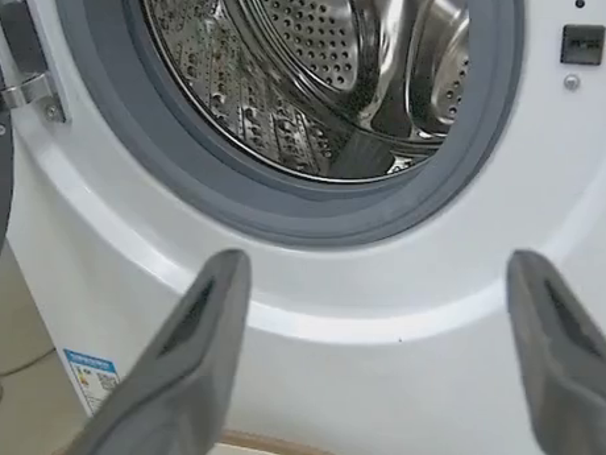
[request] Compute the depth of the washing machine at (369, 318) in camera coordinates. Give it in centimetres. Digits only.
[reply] 51.4
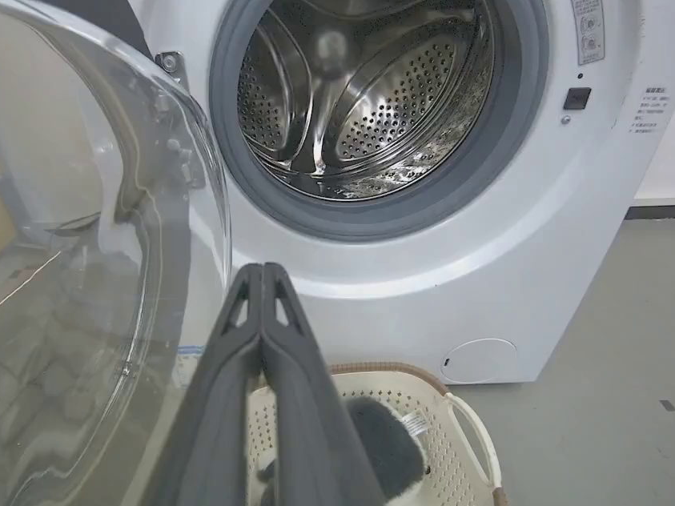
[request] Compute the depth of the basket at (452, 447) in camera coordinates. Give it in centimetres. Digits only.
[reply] 49.7
